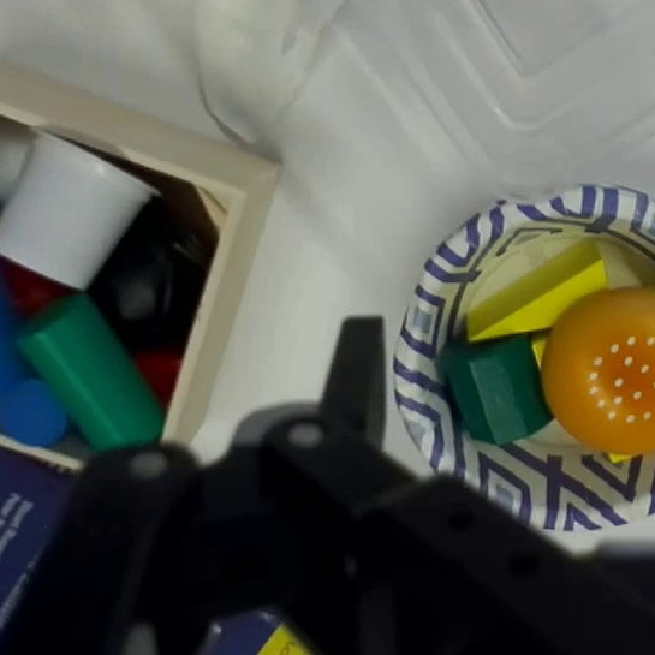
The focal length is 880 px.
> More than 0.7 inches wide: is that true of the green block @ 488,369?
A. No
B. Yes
B.
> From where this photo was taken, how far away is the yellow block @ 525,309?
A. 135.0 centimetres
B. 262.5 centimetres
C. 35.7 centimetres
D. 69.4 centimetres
C.
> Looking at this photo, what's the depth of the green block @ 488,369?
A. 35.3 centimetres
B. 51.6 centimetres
A.
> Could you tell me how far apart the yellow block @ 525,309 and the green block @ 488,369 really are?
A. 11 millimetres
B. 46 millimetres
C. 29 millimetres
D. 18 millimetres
C.
